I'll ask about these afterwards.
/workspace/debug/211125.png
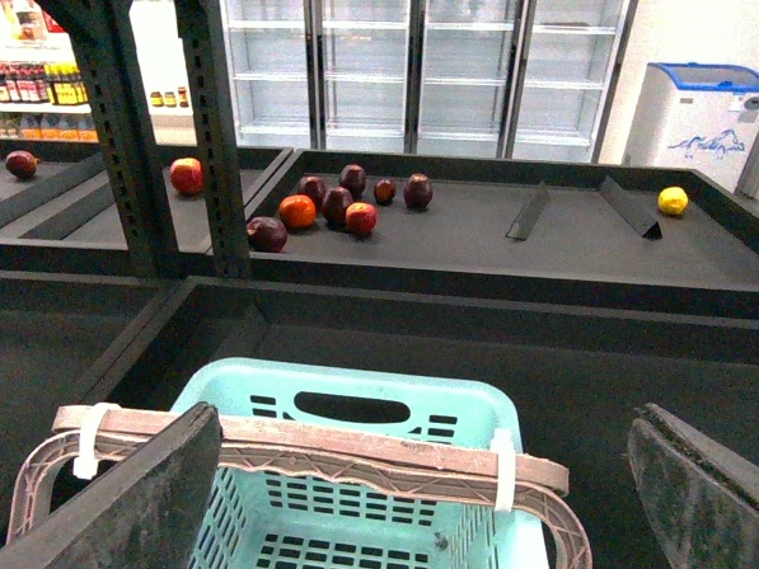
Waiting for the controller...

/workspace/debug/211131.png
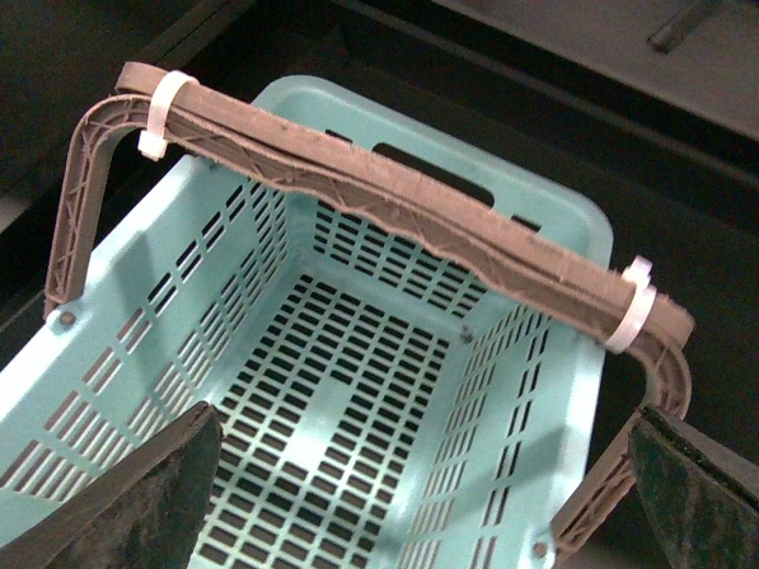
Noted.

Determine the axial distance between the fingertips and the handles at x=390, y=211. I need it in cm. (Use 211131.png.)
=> 12.6
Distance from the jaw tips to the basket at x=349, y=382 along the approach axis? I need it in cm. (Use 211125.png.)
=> 29.3
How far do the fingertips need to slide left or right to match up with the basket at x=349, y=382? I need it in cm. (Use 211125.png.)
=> left 3.2
